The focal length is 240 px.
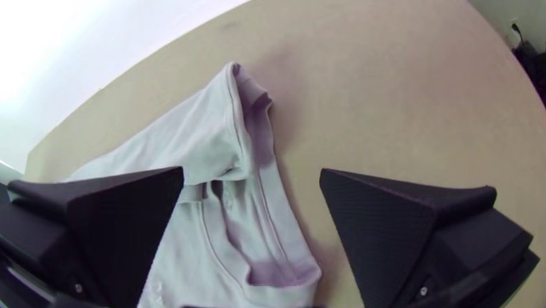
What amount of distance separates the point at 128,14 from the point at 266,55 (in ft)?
0.847

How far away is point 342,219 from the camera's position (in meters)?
0.096

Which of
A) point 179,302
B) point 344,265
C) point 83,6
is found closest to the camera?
point 344,265

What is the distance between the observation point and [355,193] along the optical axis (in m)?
0.085

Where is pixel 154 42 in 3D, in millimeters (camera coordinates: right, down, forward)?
(-210, -192, 344)

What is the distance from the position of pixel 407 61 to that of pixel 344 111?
0.082m

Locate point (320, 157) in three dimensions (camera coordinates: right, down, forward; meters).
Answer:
(0.038, 0.004, 0.189)

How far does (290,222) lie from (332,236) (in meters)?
0.035

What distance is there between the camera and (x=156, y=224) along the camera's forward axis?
82mm

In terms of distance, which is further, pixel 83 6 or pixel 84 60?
pixel 84 60

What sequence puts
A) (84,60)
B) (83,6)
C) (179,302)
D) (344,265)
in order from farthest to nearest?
(84,60) → (83,6) → (179,302) → (344,265)

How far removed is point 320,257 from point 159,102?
0.262m

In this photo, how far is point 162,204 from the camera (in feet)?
0.287

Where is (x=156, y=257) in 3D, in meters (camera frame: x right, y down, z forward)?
(-0.116, 0.113, 0.206)

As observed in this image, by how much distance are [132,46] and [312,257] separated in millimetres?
424

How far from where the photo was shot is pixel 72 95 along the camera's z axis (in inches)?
15.05

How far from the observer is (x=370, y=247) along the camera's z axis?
0.074 metres

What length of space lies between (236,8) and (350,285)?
1.171ft

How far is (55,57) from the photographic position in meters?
0.284

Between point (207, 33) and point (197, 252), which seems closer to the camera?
point (197, 252)

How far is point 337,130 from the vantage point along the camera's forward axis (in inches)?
7.49

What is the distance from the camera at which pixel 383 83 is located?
0.187 meters

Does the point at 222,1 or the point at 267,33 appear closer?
the point at 267,33
